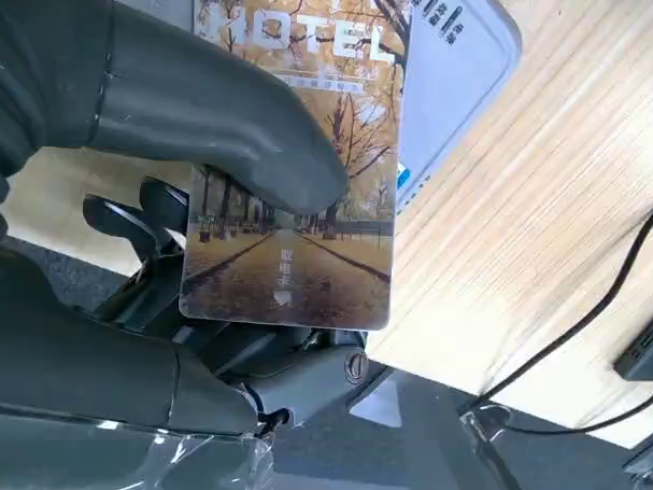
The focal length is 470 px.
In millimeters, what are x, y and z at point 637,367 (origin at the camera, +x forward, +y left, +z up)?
(330, -224, -88)

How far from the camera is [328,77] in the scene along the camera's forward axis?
126mm

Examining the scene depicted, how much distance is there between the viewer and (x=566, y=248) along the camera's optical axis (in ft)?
0.844

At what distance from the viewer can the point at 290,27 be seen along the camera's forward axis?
0.125m

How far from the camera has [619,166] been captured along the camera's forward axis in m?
0.234

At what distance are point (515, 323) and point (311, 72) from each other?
0.723 feet

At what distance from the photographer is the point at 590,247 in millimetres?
263

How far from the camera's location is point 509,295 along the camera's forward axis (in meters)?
0.268

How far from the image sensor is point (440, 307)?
259 millimetres

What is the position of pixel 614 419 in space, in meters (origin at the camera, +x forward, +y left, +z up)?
(0.383, -0.242, -0.146)

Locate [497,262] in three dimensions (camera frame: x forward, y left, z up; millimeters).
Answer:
(250, -92, -9)

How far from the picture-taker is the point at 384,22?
12.8 cm

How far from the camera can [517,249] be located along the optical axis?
9.76 inches

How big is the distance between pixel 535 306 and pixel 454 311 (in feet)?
0.183
